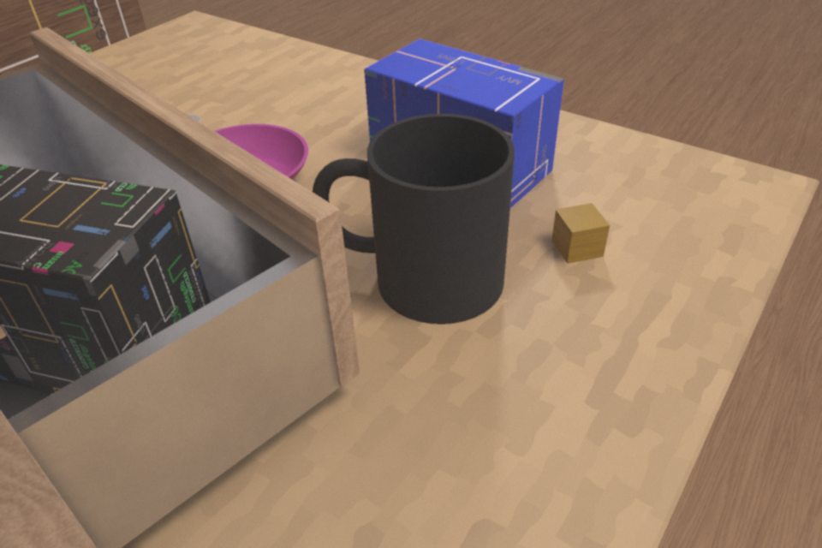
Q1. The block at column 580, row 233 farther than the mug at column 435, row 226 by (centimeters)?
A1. 6.8

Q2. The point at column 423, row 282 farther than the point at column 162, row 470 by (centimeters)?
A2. 9.5

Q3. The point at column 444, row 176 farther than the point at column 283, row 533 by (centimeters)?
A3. 11.5

